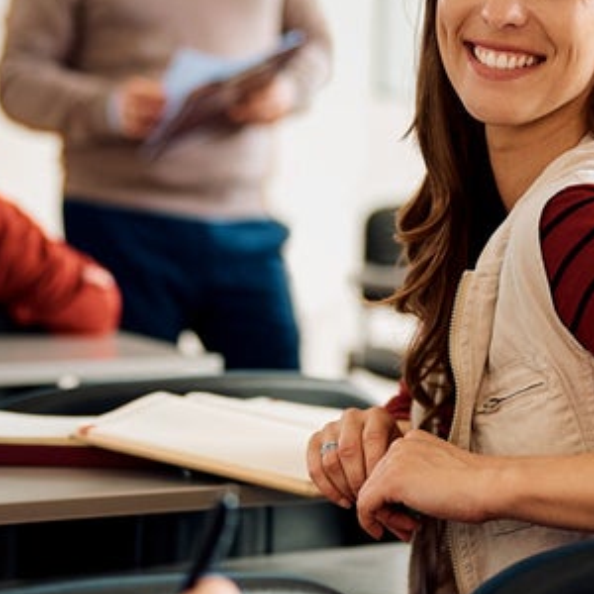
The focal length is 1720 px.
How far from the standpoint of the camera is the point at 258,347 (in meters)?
3.59

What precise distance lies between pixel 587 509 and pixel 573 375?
0.13 m

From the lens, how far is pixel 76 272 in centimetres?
283

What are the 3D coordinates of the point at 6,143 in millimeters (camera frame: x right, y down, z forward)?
(-959, -509, 5733)

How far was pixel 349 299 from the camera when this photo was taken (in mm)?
6319

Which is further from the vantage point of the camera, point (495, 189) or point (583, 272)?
point (495, 189)

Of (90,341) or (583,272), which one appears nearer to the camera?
(583,272)

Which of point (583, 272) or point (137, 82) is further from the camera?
point (137, 82)

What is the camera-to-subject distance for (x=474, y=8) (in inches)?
67.0

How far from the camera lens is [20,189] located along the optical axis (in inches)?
228

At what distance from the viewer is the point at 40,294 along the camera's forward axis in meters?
2.81

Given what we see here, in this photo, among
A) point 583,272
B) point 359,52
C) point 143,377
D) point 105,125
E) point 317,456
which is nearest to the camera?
point 583,272

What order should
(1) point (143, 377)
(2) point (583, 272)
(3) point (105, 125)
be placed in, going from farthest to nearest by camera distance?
(3) point (105, 125), (1) point (143, 377), (2) point (583, 272)

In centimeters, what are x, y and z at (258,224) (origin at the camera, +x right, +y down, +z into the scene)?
(-8, -16, 370)

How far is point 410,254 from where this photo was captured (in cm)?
185

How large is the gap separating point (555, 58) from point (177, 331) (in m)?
2.06

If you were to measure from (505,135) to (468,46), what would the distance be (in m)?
0.10

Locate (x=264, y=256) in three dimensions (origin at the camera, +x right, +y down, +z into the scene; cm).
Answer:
(-7, -9, 366)

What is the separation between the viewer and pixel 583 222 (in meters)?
1.39

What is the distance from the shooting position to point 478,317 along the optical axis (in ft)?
4.98

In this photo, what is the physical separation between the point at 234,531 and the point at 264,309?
1.37m

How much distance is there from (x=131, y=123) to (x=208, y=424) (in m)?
1.57

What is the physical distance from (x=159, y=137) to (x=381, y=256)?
4.06ft
